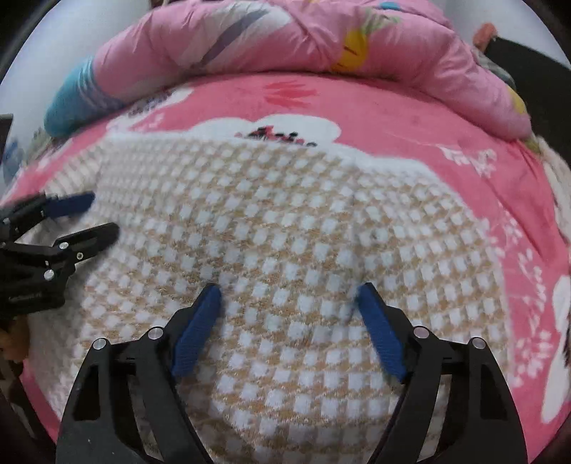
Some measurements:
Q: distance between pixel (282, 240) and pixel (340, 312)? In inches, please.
That's roughly 1.9 in.
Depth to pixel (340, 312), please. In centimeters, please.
Roughly 10.1 cm from the viewpoint.
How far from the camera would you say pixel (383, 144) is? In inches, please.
9.0 in, roughly.
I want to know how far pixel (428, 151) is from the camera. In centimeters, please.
Roughly 22.1 cm.
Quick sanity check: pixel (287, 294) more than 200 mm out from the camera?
no
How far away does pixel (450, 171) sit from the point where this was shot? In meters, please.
About 0.197 m from the camera.
